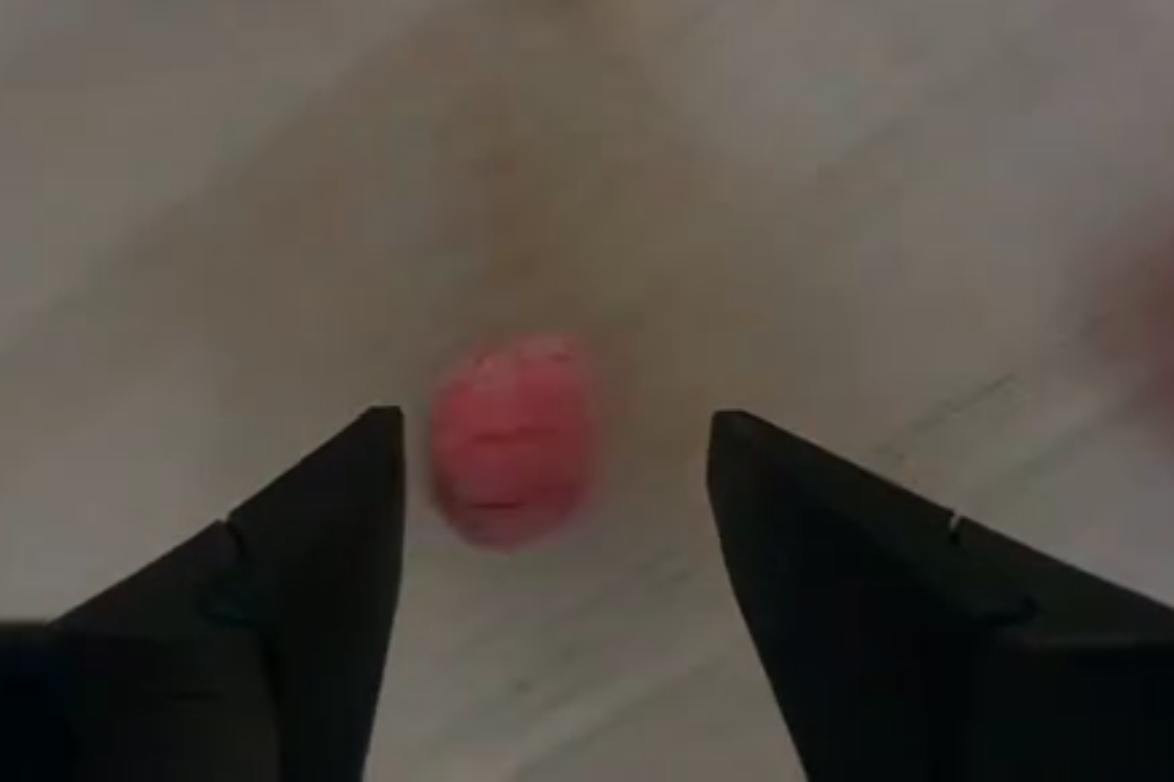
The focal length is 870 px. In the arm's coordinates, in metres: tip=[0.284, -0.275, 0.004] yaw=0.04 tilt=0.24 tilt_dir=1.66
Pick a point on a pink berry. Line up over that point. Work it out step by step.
Pink berry: at (514, 439)
Spot straight below the gripper: (558, 454)
Error right in the image ≈ -0.006 m
Error up in the image ≈ 0.002 m
Image right, in the arm's axes = (cos(yaw), sin(yaw)) = (cos(0.04), sin(0.04)) = (0.999, 0.040)
Image up, in the arm's axes = (-sin(yaw), cos(yaw)) = (-0.040, 0.999)
Move = error right × image right + error up × image up = -0.006 × (0.999, 0.040) + 0.002 × (-0.040, 0.999) = (-0.006, 0.002) m
New position = tip + move = (0.284, -0.275) + (-0.006, 0.002) = (0.278, -0.273) m
Length of the move = √((-0.006)² + 0.002²) = 0.006 m
Lined up to begin with (within 0.02 m)? 0.006 < 0.02, so yes
